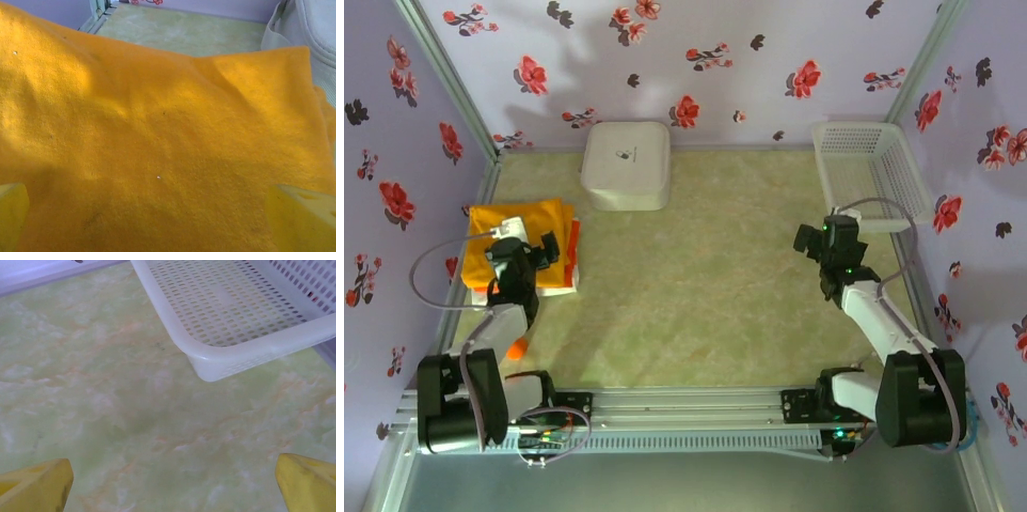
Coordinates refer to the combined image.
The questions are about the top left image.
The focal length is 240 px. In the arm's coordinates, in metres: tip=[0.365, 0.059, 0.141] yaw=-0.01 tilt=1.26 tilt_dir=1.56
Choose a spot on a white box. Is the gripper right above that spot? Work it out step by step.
White box: pixel (306, 17)
Where the gripper would land: (145, 202)
Gap right in the picture ~ 0.175 m
Gap up in the picture ~ 0.209 m
Picture right, in the arm's axes = (cos(yaw), sin(yaw)) = (cos(-0.01), sin(-0.01)) = (1.000, -0.010)
Picture up, in the arm's axes = (-sin(yaw), cos(yaw)) = (0.010, 1.000)
Move = gap right * picture right + gap up * picture up = 0.175 * (1.000, -0.010) + 0.209 * (0.010, 1.000) = (0.177, 0.207) m
New position = tip + move = (0.365, 0.059) + (0.177, 0.207) = (0.542, 0.266) m
Length of the move = sqrt(0.177**2 + 0.207**2) = 0.272 m
Lined up (within 0.02 m)? 0.272 >= 0.02, so no
